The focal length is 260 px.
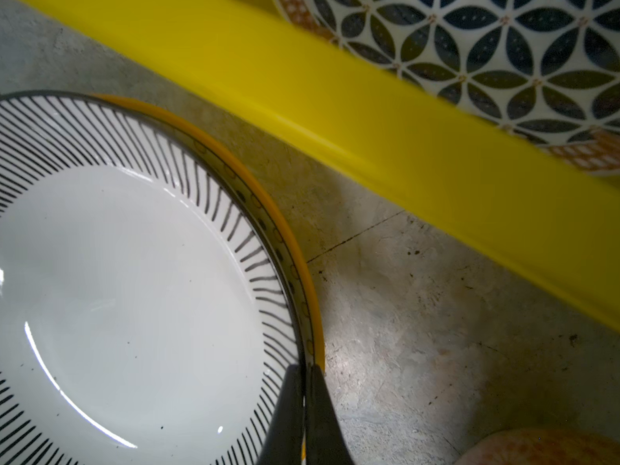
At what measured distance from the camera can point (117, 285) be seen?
13.1 cm

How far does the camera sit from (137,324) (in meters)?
0.13

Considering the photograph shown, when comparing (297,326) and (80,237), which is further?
(80,237)

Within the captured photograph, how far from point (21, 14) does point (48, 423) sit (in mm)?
210

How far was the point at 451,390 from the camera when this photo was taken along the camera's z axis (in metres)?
0.14

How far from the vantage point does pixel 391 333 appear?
5.48 inches

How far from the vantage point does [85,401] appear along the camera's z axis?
0.14 meters

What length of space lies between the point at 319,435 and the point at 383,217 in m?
0.09

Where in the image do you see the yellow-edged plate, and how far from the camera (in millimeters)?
(282,230), 98 millimeters

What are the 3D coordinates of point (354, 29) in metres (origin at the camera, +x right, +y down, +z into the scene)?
(0.016, -0.071, 0.099)

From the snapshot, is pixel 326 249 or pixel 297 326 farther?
pixel 326 249

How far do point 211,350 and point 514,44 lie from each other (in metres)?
0.18

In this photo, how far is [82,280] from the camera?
13.2 cm

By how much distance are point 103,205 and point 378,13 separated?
5.56 inches

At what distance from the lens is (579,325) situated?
0.13 m

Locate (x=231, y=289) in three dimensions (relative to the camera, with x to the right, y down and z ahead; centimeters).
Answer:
(-3.5, 2.4, 11.9)

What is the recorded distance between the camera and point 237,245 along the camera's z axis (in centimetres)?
10.9

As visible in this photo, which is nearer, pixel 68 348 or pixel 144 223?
pixel 144 223
